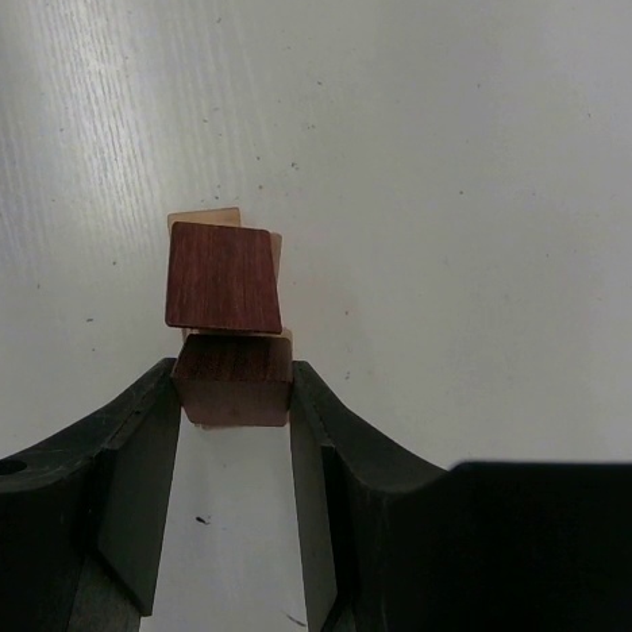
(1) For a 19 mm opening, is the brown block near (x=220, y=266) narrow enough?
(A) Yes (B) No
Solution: (B)
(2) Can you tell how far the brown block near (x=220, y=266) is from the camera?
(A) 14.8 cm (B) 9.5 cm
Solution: (A)
